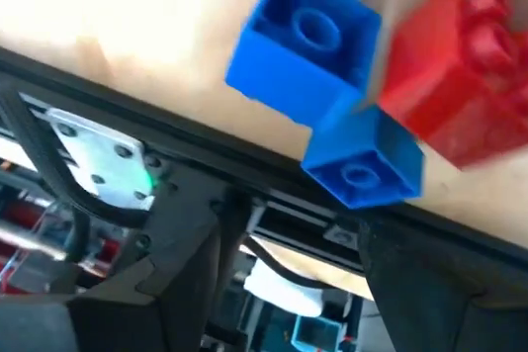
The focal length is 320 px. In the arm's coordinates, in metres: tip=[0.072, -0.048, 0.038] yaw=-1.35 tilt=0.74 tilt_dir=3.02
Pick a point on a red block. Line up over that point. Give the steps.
Red block: pixel (469, 84)
Where the gripper would land: (306, 168)
Gap right in the image: about 0.028 m
Gap up in the image: about 0.059 m
Image right, in the arm's axes = (cos(yaw), sin(yaw)) = (cos(-1.35), sin(-1.35)) = (0.219, -0.976)
Image up, in the arm's axes = (-sin(yaw), cos(yaw)) = (0.976, 0.219)
Move = gap right * image right + gap up * image up = 0.028 * (0.219, -0.976) + 0.059 * (0.976, 0.219) = (0.064, -0.014) m
New position = tip + move = (0.072, -0.048) + (0.064, -0.014) = (0.136, -0.062) m
Length of the move = sqrt(0.064^2 + (-0.014)^2) = 0.066 m
Lined up already (within 0.02 m)? 0.066 >= 0.02, so no
